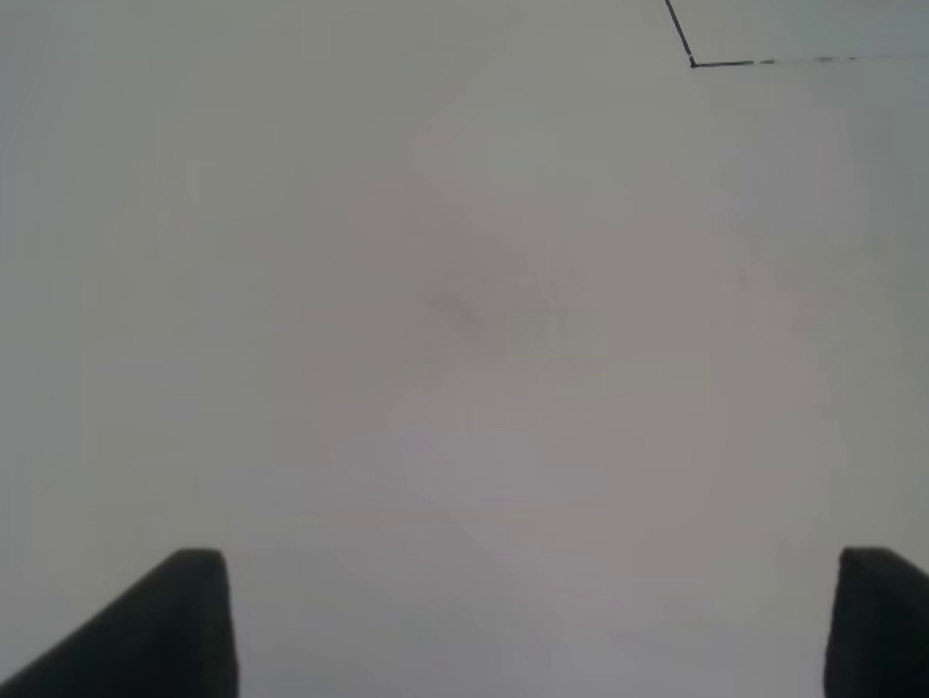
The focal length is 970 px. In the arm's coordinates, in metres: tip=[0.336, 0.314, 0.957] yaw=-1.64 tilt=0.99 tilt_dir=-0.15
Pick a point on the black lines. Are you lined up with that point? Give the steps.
Black lines: at (693, 63)
Where the gripper would land if it went straight down: below the image
Offset right in the image ≈ 0.123 m
Offset up in the image ≈ 0.372 m
Image right, in the arm's axes = (cos(yaw), sin(yaw)) = (cos(-1.64), sin(-1.64)) = (-0.069, -0.998)
Image up, in the arm's axes = (-sin(yaw), cos(yaw)) = (0.998, -0.069)
Move = offset right × image right + offset up × image up = 0.123 × (-0.069, -0.998) + 0.372 × (0.998, -0.069) = (0.363, -0.148) m
Goal = tip + move = (0.336, 0.314) + (0.363, -0.148) = (0.699, 0.166) m
Distance to move = √(0.363² + (-0.148)²) = 0.392 m
Lined up (within 0.02 m)? 0.392 ≥ 0.02, so no
